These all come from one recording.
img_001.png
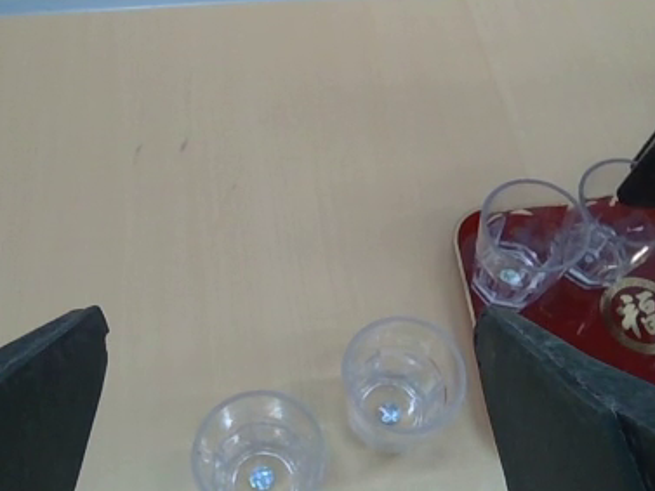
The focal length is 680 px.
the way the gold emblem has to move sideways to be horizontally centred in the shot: left.
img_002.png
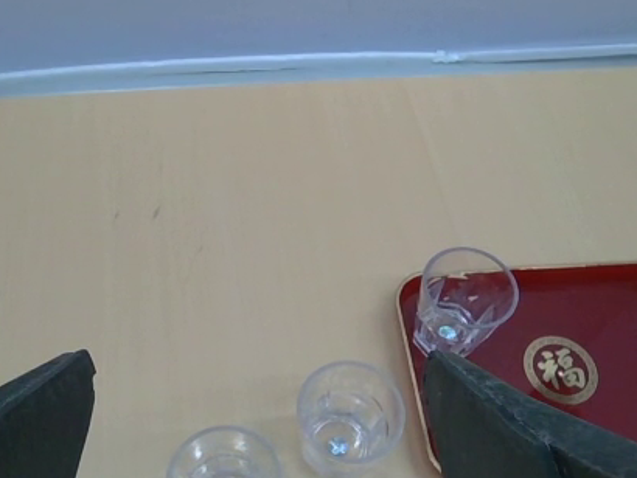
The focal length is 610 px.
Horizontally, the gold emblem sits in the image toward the right.
